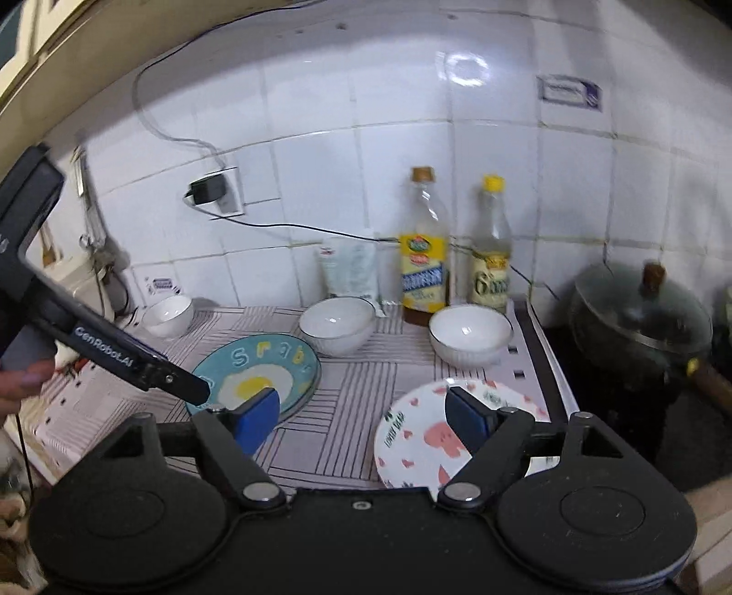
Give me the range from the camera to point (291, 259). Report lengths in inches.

Roughly 25.0 inches.

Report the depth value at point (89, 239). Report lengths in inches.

Looks like 23.4 inches.

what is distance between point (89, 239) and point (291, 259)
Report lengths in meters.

About 0.513 meters, straight-line.

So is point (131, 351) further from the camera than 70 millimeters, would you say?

Yes.

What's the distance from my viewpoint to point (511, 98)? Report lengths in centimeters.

I'd say 41.6 centimeters.

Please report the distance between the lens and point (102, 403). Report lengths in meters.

Close to 0.466 meters.

